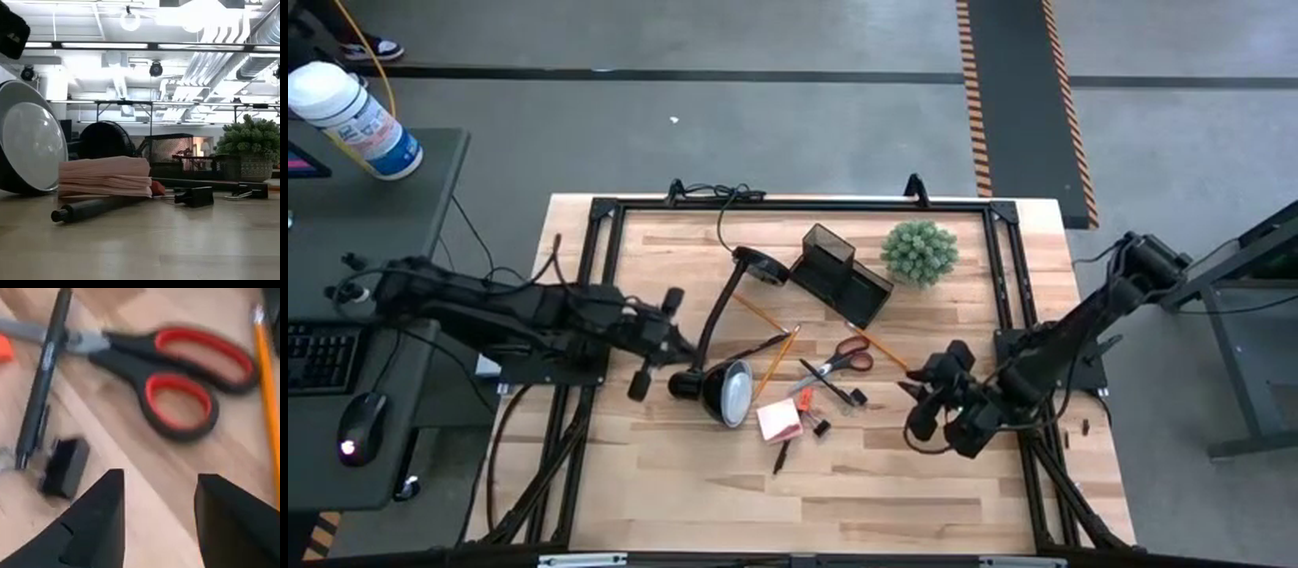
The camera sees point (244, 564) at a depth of 3 inches.
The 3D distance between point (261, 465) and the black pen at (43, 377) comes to 5 inches.
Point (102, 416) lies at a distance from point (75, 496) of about 2 inches.
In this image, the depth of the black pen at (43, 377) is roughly 9 inches.
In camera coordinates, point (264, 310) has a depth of 10 inches.
